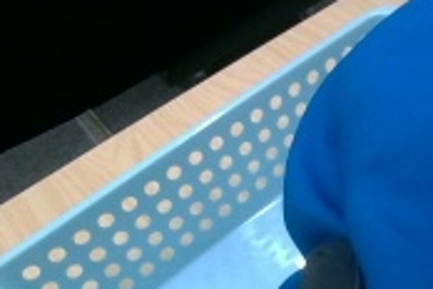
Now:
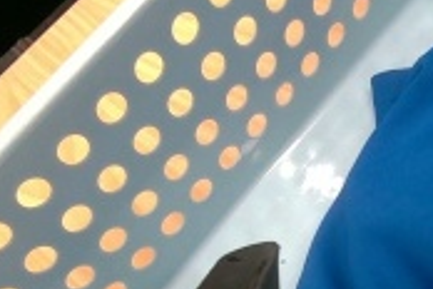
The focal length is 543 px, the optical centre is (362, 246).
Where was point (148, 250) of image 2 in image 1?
[190, 235]
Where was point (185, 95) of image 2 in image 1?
[229, 159]
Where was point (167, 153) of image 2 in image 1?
[213, 185]
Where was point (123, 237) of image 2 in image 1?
[181, 224]
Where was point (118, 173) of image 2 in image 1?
[189, 188]
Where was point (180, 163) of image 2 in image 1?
[218, 192]
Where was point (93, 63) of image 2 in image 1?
[194, 136]
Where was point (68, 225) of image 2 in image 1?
[160, 208]
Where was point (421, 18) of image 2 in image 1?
hidden
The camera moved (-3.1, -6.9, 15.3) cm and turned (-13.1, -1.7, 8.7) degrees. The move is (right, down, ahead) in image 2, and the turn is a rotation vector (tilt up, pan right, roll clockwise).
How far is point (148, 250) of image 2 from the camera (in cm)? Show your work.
In image 1: (190, 235)
Lens distortion: small
Corrected for the turn = (190, 235) rotated by (13.1, 1.7, -8.7) degrees = (194, 135)
Shift in y = 135 − 250 = -115 px
Pixels from centre = 135 − 246 = -111 px
Depth = (focal length × move down − pixels from centre × move ahead) / shift = (543 × (-6.9) − (-111) × 15.3) / (-115) = (-3746.7 − (-1698.3)) / (-115) = -2048.4 / (-115) = 17.8 cm
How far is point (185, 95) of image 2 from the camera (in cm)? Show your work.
In image 1: (229, 159)
Lens distortion: small
Corrected for the turn = (229, 159) rotated by (13.1, 1.7, -8.7) degrees = (216, 48)
Shift in y = 48 − 95 = -47 px
Pixels from centre = 48 − 246 = -198 px
Depth = (focal length × move down − pixels from centre × move ahead) / shift = (543 × (-6.9) − (-198) × 15.3) / (-47) = (-3746.7 − (-3029.4)) / (-47) = -717.3 / (-47) = 15.3 cm
